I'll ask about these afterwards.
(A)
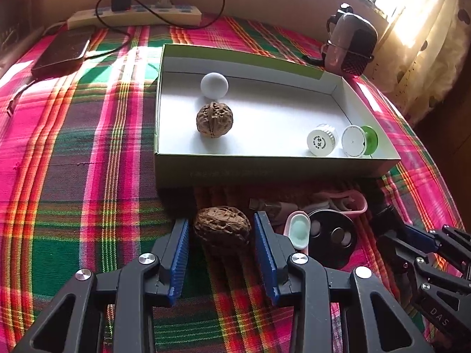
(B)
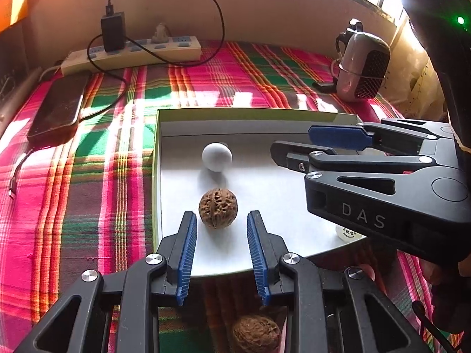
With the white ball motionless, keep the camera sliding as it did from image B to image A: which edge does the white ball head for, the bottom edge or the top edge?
The top edge.
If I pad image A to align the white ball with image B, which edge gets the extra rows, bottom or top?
Top.
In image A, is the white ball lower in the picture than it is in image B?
No.
